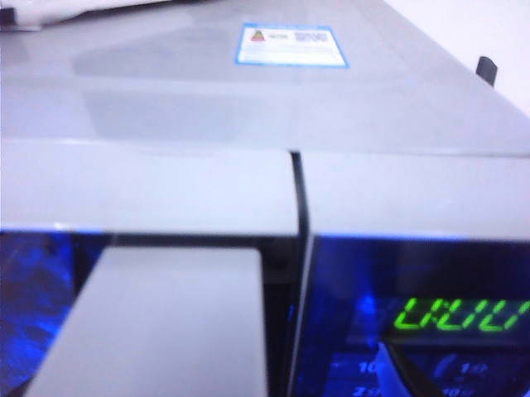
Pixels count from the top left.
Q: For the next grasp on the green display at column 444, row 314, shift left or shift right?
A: It's right for the green display at column 444, row 314.
